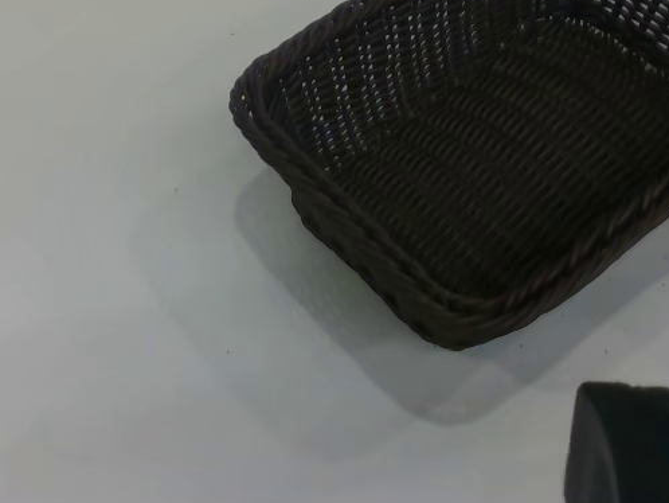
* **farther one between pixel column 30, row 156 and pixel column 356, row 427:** pixel column 30, row 156
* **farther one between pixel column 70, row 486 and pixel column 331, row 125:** pixel column 331, row 125
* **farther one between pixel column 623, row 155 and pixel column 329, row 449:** pixel column 623, row 155
